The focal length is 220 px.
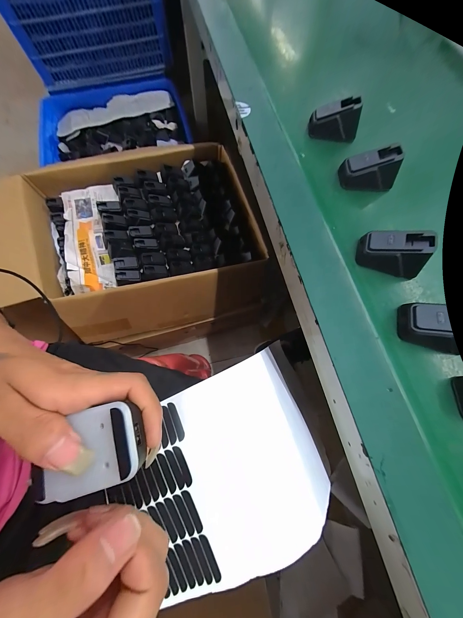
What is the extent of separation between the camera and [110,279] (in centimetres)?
61.3

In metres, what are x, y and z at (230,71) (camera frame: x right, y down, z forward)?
(-0.002, -0.607, 0.567)

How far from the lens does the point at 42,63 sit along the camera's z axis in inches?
38.23

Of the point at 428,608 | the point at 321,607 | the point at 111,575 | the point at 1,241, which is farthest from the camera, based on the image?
the point at 321,607

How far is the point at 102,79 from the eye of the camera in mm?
1048

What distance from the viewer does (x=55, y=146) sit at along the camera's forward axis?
39.57 inches

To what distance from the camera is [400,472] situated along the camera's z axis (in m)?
0.19

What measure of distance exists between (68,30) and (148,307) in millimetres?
1284

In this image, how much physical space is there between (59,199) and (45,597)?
862 mm

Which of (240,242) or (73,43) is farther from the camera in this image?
(73,43)

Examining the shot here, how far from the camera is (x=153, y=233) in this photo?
64.5cm

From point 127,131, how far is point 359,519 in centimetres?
176.0

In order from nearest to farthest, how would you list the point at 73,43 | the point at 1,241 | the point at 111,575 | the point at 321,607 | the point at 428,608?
1. the point at 111,575
2. the point at 428,608
3. the point at 1,241
4. the point at 321,607
5. the point at 73,43

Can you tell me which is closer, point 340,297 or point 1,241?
point 340,297

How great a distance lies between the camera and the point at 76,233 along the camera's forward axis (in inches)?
24.58

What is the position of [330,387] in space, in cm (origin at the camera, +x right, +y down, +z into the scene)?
(10.9, 8.6, 24.4)

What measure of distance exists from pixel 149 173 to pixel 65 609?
2.726 feet

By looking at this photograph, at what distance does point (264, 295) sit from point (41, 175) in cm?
76.0

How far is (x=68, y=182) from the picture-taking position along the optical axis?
68.0 cm

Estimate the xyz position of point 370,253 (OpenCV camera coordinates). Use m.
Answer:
(0.156, -0.063, 0.249)

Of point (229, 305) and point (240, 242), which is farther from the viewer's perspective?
point (229, 305)

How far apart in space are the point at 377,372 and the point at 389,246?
136 millimetres

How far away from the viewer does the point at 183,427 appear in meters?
0.22
